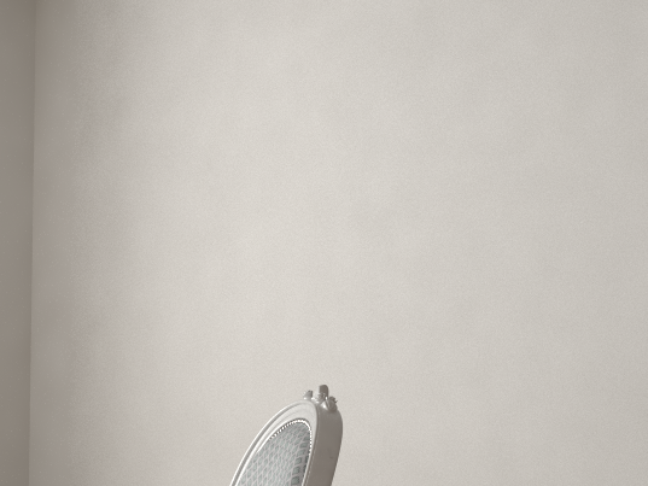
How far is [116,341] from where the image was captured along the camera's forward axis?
4.26m

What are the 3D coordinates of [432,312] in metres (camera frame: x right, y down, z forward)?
(0.34, 0.22, 3.32)

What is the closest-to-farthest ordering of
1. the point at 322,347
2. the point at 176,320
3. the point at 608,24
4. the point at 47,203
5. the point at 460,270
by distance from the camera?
the point at 608,24 < the point at 460,270 < the point at 322,347 < the point at 176,320 < the point at 47,203

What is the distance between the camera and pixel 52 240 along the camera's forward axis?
457 cm

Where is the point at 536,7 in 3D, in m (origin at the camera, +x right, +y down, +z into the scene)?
(0.62, -0.68, 3.17)

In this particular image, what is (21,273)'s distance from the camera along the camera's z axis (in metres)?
4.61

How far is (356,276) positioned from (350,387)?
0.37 m

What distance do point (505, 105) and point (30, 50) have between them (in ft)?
7.88

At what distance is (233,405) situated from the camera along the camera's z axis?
383cm

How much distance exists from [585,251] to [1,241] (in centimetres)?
260

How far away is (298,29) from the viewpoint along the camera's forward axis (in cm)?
375

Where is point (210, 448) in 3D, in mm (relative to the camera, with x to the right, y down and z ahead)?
(-417, 754, 3892)

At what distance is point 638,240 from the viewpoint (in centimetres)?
292

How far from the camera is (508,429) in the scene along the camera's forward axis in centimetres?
313

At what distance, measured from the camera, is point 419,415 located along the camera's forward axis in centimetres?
333

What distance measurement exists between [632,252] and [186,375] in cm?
179

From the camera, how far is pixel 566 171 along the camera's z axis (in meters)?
3.07

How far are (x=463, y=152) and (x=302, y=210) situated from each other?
0.66 meters

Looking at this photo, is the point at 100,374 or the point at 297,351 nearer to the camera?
the point at 297,351

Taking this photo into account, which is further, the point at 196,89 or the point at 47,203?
the point at 47,203

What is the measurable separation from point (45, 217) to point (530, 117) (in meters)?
2.34

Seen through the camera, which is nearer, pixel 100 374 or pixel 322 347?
pixel 322 347

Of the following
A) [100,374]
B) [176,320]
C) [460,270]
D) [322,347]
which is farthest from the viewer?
[100,374]
